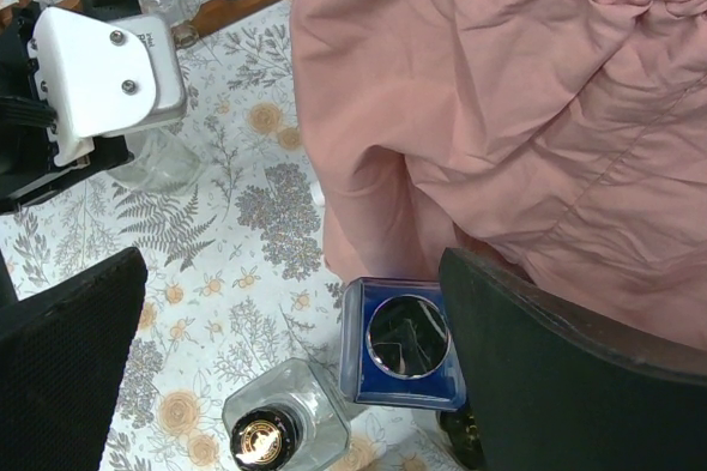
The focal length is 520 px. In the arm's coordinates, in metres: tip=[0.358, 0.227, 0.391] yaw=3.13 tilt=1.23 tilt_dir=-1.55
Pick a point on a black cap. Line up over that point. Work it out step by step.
Black cap: pixel (265, 434)
Going straight down, the gripper lands at: (339, 347)
Offset right in the picture ≈ -0.025 m
Offset up in the picture ≈ -0.055 m
Picture right, in the arm's axes = (cos(yaw), sin(yaw)) = (cos(3.13), sin(3.13)) = (-1.000, 0.012)
Picture up, in the arm's axes = (-sin(yaw), cos(yaw)) = (-0.012, -1.000)
Move = offset right × picture right + offset up × picture up = -0.025 × (-1.000, 0.012) + (-0.055) × (-0.012, -1.000) = (0.026, 0.055) m
New position = tip + move = (0.358, 0.227) + (0.026, 0.055) = (0.384, 0.282) m
Distance to move = √(0.026² + 0.055²) = 0.061 m
Lined up already (within 0.02 m)? 0.061 ≥ 0.02, so no
